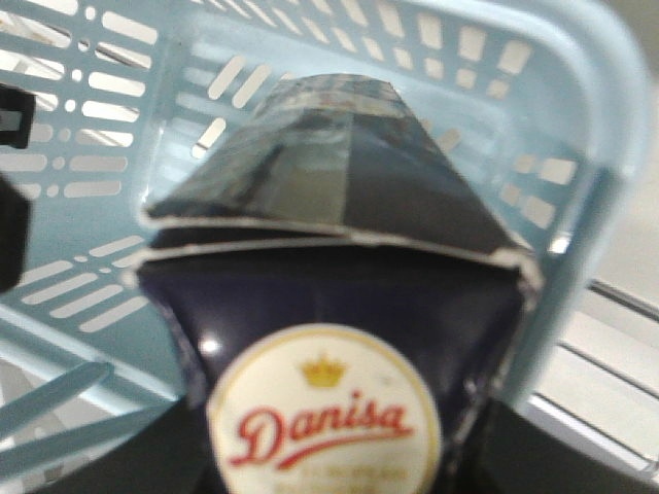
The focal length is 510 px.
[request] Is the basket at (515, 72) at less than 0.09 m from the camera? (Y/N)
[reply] N
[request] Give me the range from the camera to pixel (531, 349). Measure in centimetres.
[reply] 16.9 cm
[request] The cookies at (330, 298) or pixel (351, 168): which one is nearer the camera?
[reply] the cookies at (330, 298)
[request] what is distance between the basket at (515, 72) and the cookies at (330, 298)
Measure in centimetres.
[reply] 15.3 cm
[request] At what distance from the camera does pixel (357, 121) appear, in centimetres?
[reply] 11.7 cm
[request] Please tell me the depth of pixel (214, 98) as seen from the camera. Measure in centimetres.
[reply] 31.6 cm
